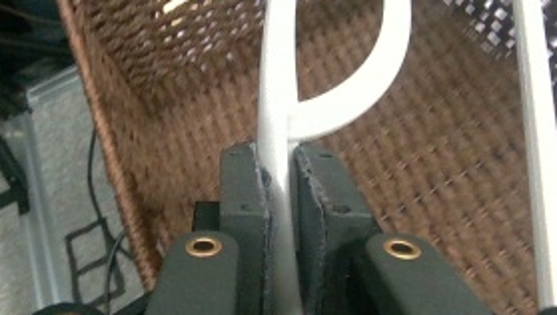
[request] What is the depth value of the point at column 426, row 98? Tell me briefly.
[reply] It's roughly 33.2 cm from the lens.
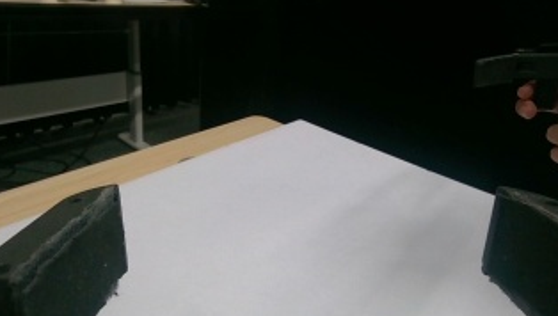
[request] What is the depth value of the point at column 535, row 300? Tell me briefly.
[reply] It's roughly 8.0 cm from the lens.
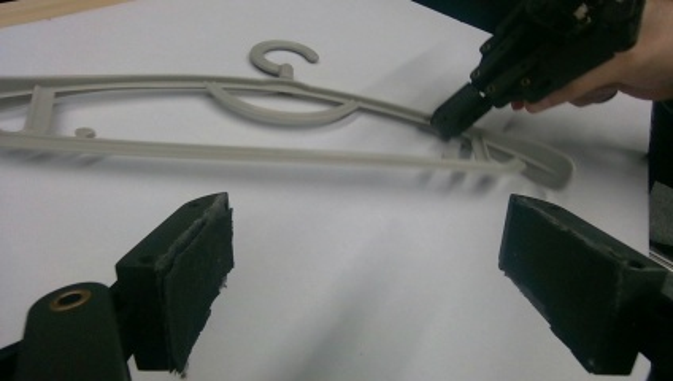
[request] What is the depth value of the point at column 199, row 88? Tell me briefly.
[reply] It's roughly 27.7 cm from the lens.
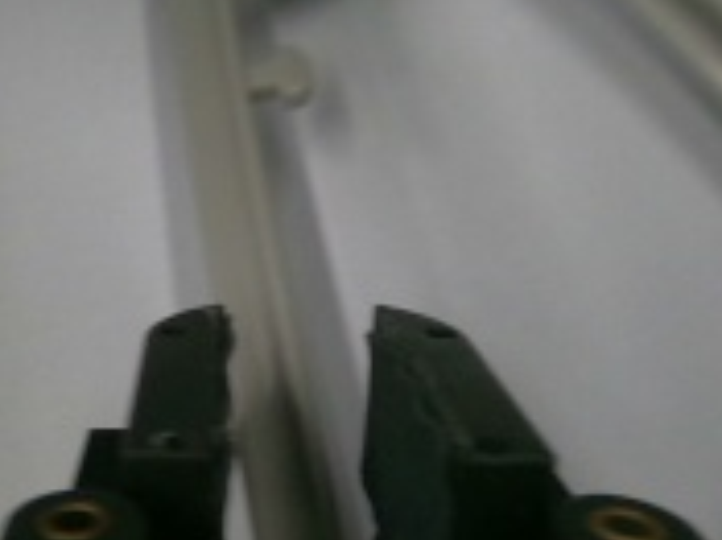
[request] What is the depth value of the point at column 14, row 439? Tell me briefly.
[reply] It's roughly 13.5 cm from the lens.
